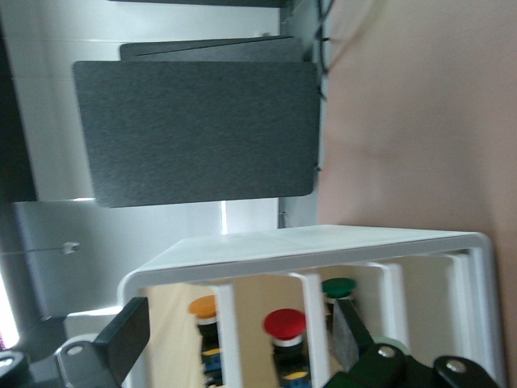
- Gripper pointing at the red-capped button with under 35mm of offset from its axis?
- no
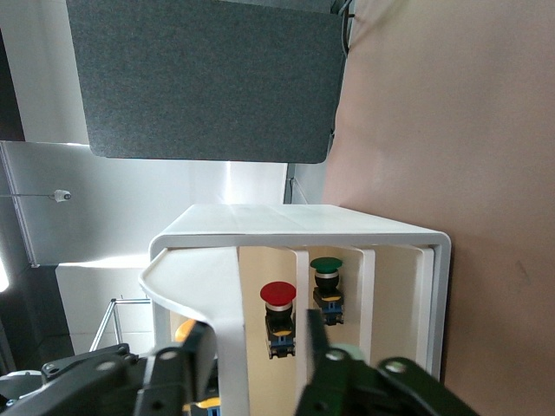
- Gripper pointing at the red-capped button with under 20mm of offset from its axis?
- no
